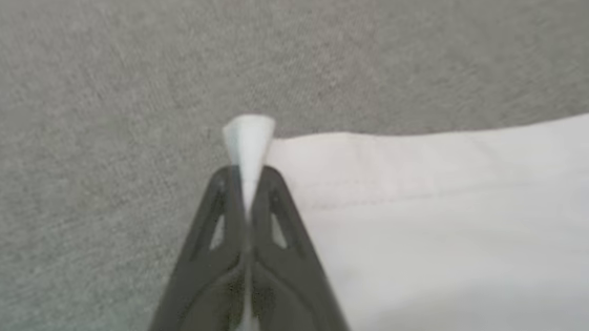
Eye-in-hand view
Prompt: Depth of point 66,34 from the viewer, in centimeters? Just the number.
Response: 13.3

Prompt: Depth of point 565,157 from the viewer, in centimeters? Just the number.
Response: 13.7

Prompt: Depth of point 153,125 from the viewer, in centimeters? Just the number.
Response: 12.1

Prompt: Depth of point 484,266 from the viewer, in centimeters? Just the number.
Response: 11.3

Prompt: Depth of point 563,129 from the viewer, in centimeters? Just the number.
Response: 14.2

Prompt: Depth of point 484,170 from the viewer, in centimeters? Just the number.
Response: 13.1

